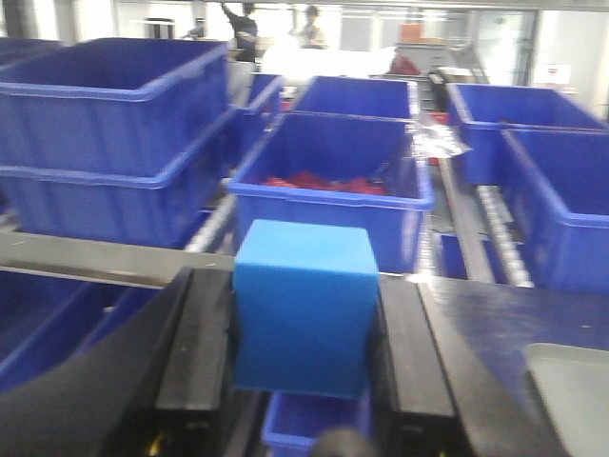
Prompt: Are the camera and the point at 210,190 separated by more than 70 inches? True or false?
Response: false

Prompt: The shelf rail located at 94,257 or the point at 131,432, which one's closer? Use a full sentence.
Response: Looking at the point at 131,432 and the shelf rail located at 94,257, what sits nearer the lens is the point at 131,432.

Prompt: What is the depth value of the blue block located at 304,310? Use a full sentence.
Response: As far as I can tell, the blue block located at 304,310 is 4.2 inches from the camera.

